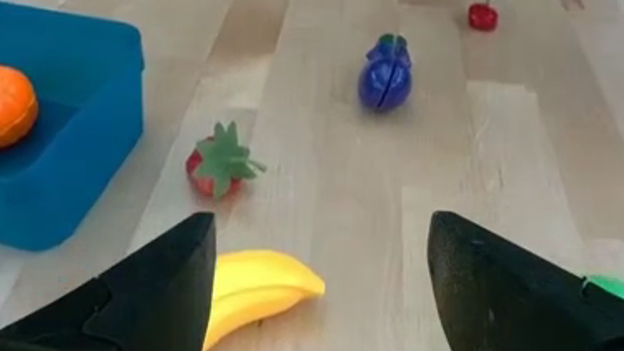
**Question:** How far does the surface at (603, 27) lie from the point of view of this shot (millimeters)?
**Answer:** 444

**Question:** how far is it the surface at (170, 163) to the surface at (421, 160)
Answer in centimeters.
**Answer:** 15.0

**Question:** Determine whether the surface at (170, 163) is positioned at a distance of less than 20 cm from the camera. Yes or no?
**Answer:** No.

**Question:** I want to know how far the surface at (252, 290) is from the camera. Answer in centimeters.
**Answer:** 22.9

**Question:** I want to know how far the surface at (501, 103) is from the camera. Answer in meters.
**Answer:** 0.370

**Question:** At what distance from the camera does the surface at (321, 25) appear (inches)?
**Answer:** 16.7

